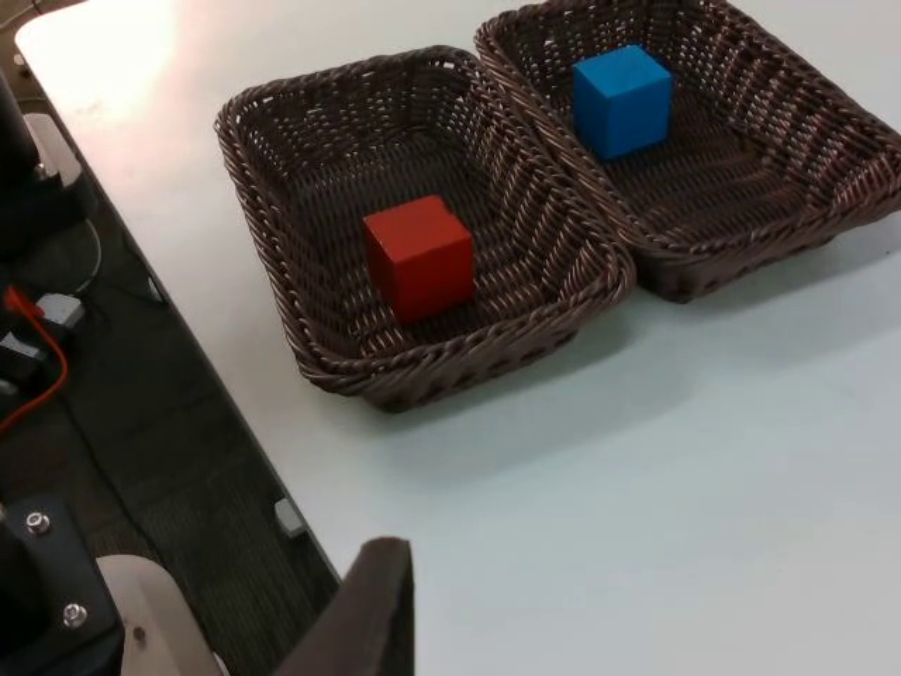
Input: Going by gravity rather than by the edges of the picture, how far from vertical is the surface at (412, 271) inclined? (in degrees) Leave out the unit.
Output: 4
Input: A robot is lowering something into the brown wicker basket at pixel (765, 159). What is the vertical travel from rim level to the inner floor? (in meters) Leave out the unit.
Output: 0.055
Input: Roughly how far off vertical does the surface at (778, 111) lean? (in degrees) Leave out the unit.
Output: 19
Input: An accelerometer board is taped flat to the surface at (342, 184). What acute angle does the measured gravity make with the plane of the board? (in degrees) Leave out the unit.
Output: 89
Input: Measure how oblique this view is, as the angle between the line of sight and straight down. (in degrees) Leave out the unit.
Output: 43
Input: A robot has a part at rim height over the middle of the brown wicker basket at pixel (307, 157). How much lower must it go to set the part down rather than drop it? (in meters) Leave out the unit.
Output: 0.053
